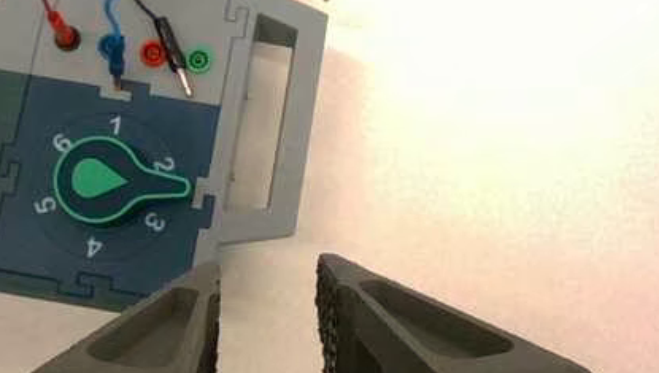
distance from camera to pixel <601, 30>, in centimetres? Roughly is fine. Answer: 47 cm.
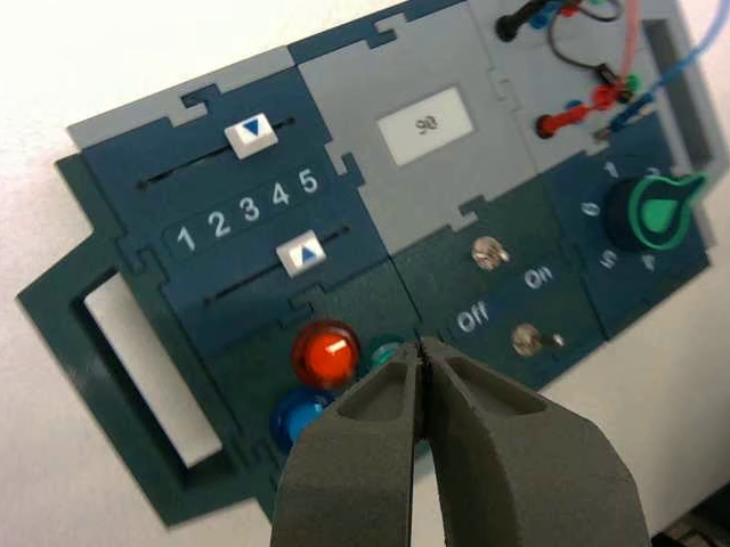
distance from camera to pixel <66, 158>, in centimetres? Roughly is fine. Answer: 20 cm.
